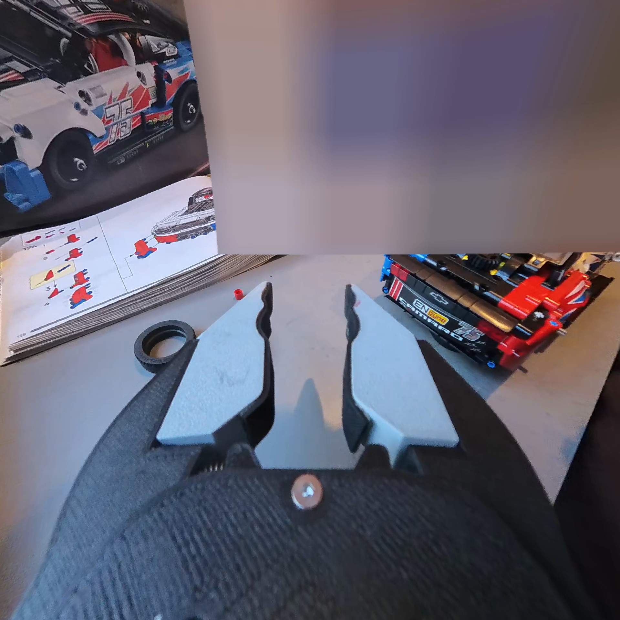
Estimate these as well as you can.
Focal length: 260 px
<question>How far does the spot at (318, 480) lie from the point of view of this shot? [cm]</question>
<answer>5.2 cm</answer>
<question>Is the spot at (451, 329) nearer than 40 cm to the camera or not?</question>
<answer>Yes</answer>
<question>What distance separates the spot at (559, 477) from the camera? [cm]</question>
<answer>15.8 cm</answer>
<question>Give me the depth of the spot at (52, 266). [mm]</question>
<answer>252 mm</answer>
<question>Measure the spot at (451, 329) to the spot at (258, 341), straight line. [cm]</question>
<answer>15.2 cm</answer>
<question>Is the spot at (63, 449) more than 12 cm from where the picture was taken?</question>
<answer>Yes</answer>
